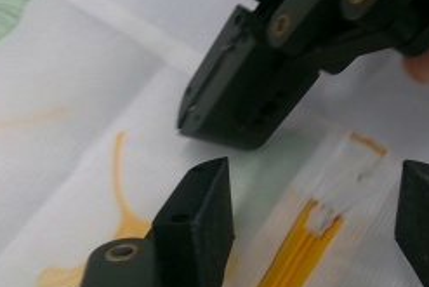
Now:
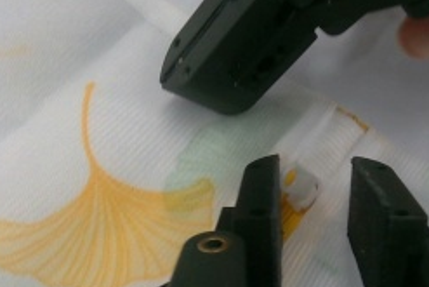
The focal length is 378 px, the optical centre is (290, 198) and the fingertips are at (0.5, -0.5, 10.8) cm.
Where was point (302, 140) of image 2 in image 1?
[319, 169]
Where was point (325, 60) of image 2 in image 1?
[340, 86]
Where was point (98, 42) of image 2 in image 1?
[125, 93]
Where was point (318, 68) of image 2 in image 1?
[333, 94]
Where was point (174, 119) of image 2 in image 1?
[195, 159]
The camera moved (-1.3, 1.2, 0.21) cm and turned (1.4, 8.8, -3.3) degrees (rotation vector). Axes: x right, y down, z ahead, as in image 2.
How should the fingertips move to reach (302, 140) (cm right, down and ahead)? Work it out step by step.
In image 1: (319, 169)
Lens distortion: small
With the camera's turn undone = (319, 169) rotated by (-1.4, -8.8, 3.3) degrees = (262, 178)
Disparity in x = 262 - 302 = -40 px
Pixels from centre = 262 - 290 = -28 px
Depth = (focal length × move right - pixels from centre × move ahead) / disparity = (378 × (-1.3) - (-28) × 0.21) / (-40) = (-491.4 - (-5.88)) / (-40) = -485.52 / (-40) = 12.1 cm
Right of the camera = (x - centre x) × depth / focal length = (302 - 290) × 12.1 / 378 = 0.4 cm
Down from the camera = (y - centre y) × depth / focal length = (140 - 198) × 12.1 / 378 = -1.9 cm
From the fingertips = (right, down, depth) - fingertips = (0.4, -1.9, 12.1) - (0.5, -0.5, 10.8) = (-0.1, -1.4, 1.3) cm
Between the fingers? no
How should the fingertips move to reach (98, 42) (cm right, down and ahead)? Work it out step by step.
In image 1: (125, 93)
Lens distortion: small
With the camera's turn undone = (125, 93) rotated by (-1.4, -8.8, 3.3) degrees = (59, 83)
Disparity in y = 83 - 42 = 41 px
Pixels from centre = 83 - 198 = -115 px
Depth = (focal length × move down - pixels from centre × move ahead) / disparity = (378 × 1.2 - (-115) × 0.21) / 41 = (453.6 - (-24.15)) / 41 = 477.75 / 41 = 11.7 cm
Right of the camera = (x - centre x) × depth / focal length = (98 - 290) × 11.7 / 378 = -5.9 cm
Down from the camera = (y - centre y) × depth / focal length = (42 - 198) × 11.7 / 378 = -4.8 cm
From the fingertips = (right, down, depth) - fingertips = (-5.9, -4.8, 11.7) - (0.5, -0.5, 10.8) = (-6.4, -4.3, 0.9) cm
Between the fingers? no
